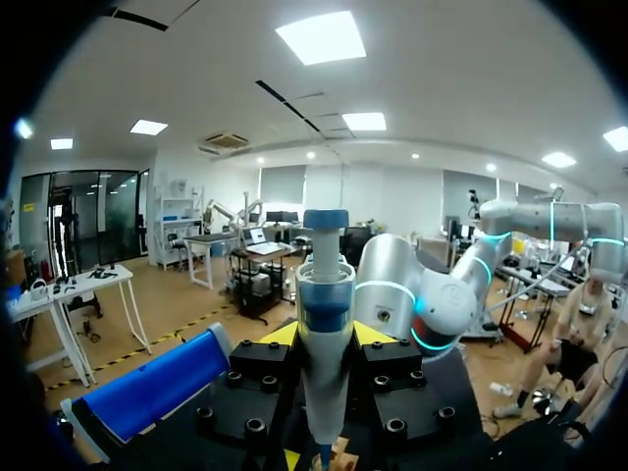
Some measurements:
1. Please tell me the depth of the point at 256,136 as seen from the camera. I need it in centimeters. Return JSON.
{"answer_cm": 346.7}
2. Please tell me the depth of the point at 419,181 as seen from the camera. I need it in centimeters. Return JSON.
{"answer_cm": 468.7}
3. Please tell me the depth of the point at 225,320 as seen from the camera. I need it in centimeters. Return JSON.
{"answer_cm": 201.8}
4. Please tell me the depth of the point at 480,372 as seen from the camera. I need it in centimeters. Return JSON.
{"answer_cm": 115.6}
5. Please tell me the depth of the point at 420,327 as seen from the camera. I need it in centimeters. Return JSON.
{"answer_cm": 29.3}
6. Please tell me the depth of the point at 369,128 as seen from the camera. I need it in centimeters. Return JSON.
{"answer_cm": 285.8}
